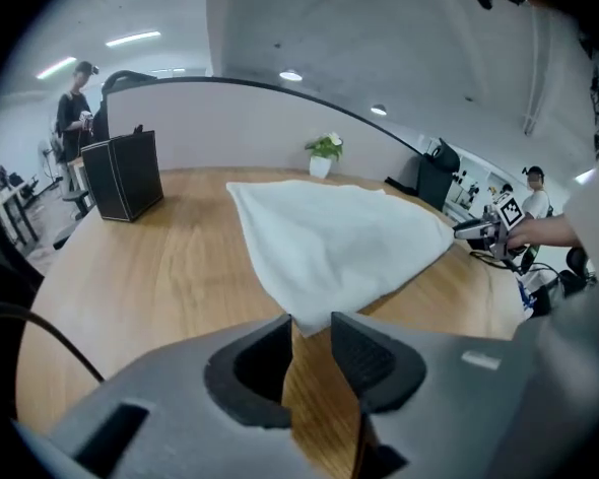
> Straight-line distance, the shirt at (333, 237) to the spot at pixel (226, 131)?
41.7 centimeters.
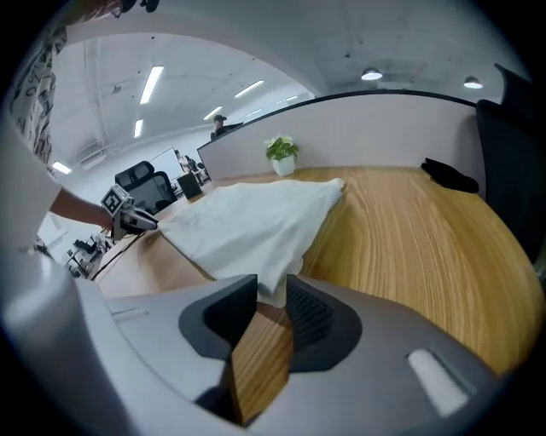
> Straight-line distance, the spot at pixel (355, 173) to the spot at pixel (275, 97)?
536.6 centimeters.
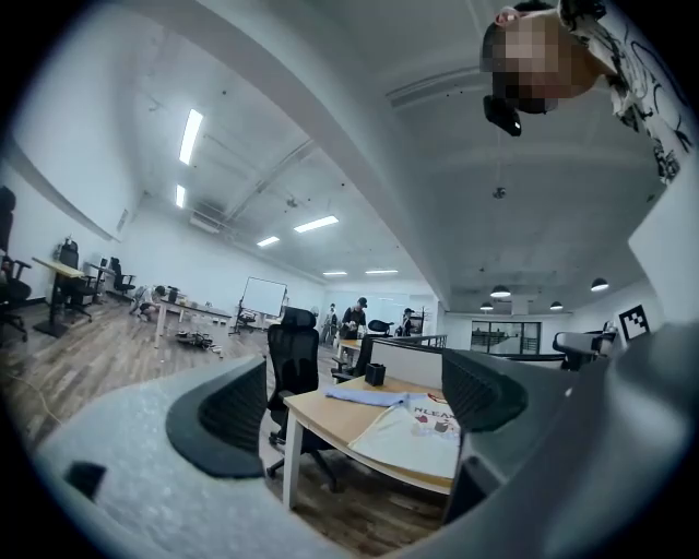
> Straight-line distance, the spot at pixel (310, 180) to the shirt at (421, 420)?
371.8 centimeters.
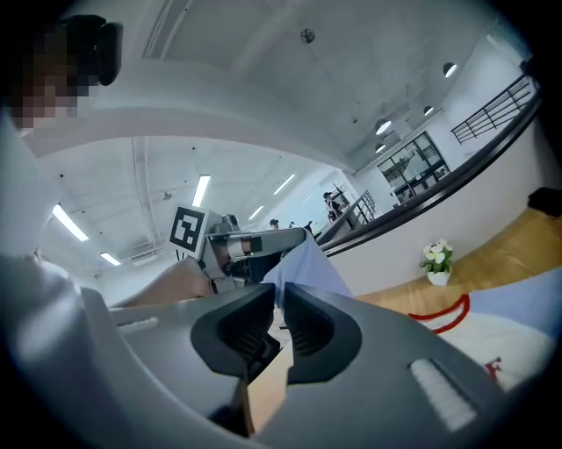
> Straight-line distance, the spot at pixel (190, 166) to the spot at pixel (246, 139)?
230.0 centimeters.
